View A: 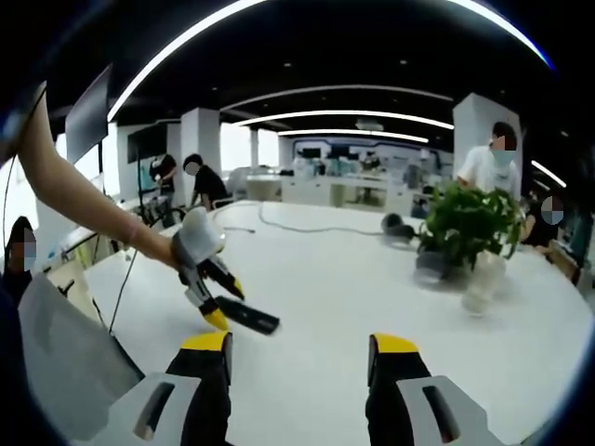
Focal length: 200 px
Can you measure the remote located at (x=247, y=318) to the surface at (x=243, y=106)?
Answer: 4.79 m.
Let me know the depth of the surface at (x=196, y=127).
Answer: 3.13 m.
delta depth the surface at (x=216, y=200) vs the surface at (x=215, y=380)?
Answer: 2.09 m.
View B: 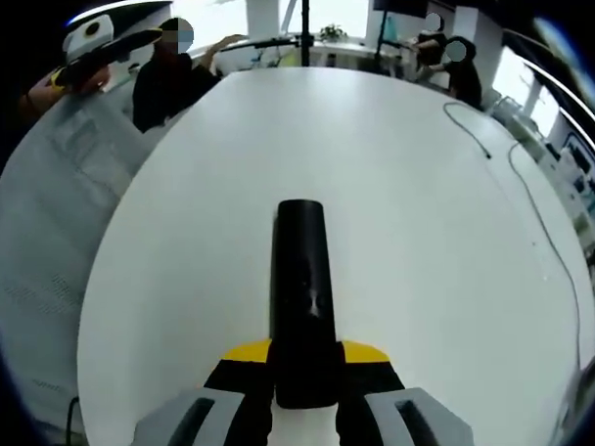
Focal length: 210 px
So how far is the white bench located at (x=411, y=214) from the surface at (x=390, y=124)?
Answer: 0.20 m.
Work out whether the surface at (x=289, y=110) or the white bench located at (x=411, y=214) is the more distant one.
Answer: The surface at (x=289, y=110).
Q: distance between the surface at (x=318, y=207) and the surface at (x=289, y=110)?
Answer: 0.24 m.
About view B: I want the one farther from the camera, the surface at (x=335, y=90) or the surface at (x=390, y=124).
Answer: The surface at (x=335, y=90).
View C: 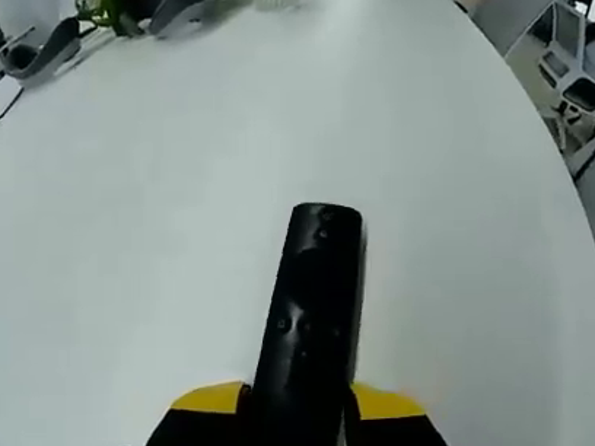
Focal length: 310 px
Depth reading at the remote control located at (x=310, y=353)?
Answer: 0.11 m.
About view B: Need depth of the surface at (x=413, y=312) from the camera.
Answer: 0.13 m.
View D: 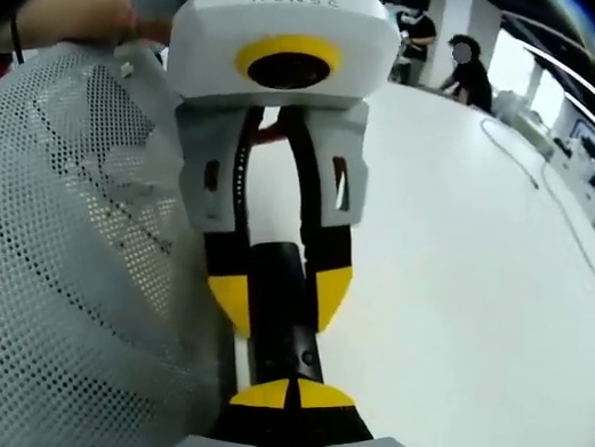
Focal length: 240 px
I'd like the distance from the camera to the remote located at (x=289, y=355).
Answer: 0.12 m.
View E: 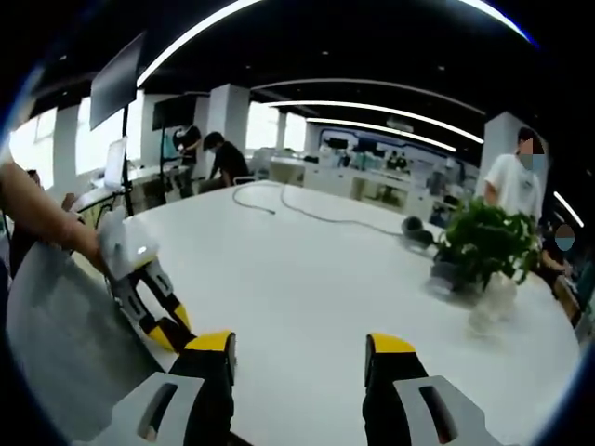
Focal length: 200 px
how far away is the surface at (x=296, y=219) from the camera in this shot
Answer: 0.74 m.
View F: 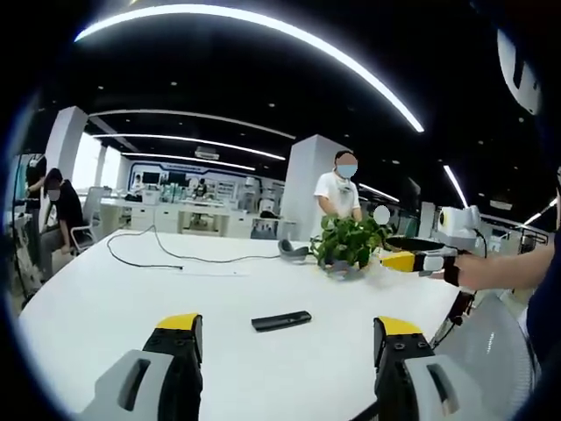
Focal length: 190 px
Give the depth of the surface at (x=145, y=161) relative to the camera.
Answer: 4.04 m.
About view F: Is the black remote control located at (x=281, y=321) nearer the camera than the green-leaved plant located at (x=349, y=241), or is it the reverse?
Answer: The black remote control.
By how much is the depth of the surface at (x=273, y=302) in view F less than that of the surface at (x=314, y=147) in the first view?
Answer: 4.73 m.
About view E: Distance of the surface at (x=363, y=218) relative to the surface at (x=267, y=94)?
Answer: 4.88 m.
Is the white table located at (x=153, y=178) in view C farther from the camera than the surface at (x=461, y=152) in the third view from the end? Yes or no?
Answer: No.
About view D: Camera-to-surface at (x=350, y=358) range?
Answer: 0.13 m.
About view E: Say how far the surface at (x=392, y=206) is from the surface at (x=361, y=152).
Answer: 1.92 m.
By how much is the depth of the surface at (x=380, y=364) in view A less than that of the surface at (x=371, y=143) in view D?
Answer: 0.25 m.
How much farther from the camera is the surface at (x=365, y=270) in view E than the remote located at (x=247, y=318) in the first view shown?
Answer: 0.15 m.
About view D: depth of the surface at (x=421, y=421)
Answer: 0.10 m.
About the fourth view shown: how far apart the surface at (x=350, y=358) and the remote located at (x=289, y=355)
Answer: 0.04 m.
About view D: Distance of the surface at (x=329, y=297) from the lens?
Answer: 0.13 m.
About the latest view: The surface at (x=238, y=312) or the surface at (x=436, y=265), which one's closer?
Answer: The surface at (x=436, y=265).
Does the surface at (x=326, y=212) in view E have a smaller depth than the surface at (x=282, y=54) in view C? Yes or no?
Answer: No.
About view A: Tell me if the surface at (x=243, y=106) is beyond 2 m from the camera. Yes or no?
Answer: Yes.
